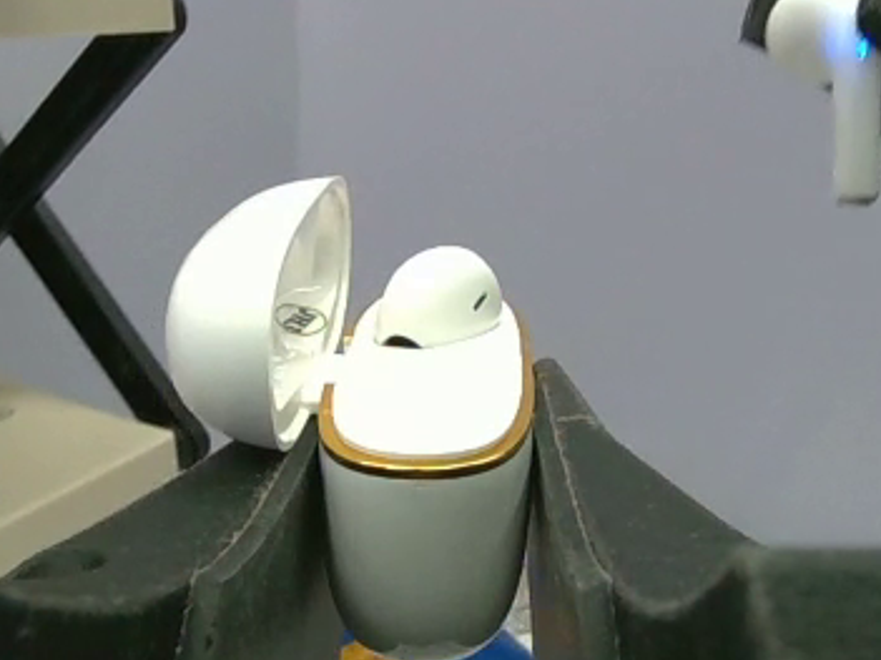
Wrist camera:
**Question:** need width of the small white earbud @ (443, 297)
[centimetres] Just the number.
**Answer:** 1.5

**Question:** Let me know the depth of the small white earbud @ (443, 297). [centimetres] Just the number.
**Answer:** 12.1

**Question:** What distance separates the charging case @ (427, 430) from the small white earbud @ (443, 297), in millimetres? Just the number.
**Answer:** 26

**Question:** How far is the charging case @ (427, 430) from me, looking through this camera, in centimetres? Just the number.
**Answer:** 9.8

